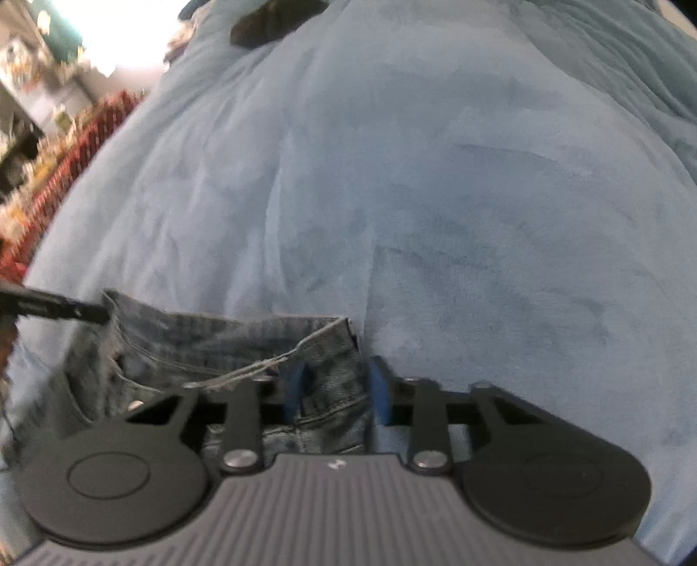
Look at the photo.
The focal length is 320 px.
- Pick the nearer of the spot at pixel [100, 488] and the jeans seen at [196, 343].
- The spot at pixel [100, 488]
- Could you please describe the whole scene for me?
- A denim garment lies on a large, soft blue cloth, with a gripper's dark fingers in the foreground. At the left edge, a thin dark tool reaches toward the denim. Blurry clutter and a red patterned fabric are visible in the upper left.
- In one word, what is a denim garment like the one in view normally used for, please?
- Wearing
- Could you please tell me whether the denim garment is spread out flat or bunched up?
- Bunched up
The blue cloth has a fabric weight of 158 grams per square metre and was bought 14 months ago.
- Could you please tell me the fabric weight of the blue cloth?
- The blue cloth has a fabric weight of 158 grams per square metre.
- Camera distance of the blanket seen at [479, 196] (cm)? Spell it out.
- Sixteen centimetres
